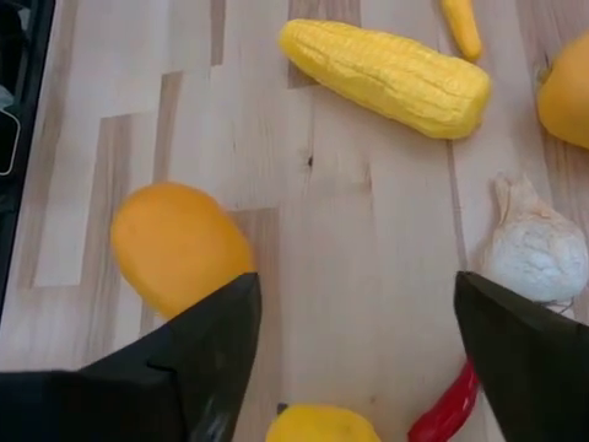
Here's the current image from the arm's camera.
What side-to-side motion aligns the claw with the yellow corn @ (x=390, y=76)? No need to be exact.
Right by 2 centimeters.
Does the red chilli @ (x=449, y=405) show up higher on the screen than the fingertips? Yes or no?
No.
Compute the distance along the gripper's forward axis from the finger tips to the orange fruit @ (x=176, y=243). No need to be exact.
6 centimeters.
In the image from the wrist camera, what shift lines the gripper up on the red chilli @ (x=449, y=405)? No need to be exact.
Right by 4 centimeters / down by 8 centimeters.
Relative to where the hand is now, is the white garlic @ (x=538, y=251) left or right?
Right.
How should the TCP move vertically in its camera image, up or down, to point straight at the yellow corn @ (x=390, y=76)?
Up.
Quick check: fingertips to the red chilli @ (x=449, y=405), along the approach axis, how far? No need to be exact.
4 centimeters.
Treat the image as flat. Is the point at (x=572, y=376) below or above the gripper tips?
Below.
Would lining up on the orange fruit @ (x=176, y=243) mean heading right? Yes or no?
No.
